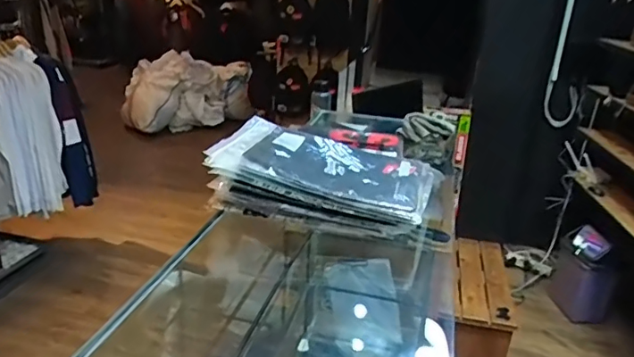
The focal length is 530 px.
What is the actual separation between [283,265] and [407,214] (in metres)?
0.909

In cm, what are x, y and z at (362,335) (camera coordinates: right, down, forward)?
(15.3, 52.1, 175.6)

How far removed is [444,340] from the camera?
1591 mm

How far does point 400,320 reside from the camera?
173.8cm

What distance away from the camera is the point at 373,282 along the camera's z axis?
1741 mm

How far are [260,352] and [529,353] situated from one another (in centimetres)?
145.8

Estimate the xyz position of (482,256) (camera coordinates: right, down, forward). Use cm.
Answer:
(74.9, 35.3, 239.0)

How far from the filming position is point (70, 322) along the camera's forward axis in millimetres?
2525

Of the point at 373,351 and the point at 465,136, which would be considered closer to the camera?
the point at 373,351

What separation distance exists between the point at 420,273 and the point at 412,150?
1.473 feet

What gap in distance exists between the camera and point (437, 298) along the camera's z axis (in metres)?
1.817

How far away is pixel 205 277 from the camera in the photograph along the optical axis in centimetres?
198.1

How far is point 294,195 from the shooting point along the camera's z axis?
84.5cm

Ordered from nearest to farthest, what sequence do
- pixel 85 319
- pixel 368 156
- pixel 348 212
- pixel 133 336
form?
pixel 348 212 → pixel 368 156 → pixel 133 336 → pixel 85 319

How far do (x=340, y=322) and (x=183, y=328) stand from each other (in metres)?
0.722

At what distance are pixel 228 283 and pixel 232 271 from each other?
5.6 centimetres

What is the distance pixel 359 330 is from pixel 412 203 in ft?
3.339

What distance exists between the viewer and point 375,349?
1740mm

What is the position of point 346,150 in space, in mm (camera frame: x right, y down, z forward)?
(59, -55, 1039)

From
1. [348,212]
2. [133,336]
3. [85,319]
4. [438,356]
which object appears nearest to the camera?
[348,212]

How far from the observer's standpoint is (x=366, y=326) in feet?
5.750

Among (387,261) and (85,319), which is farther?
(85,319)

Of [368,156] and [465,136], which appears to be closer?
[368,156]
